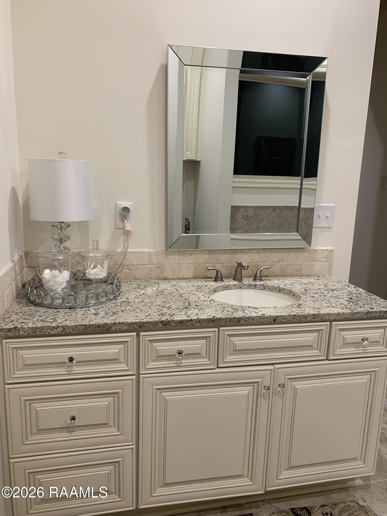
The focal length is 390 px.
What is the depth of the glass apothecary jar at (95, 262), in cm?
172.8
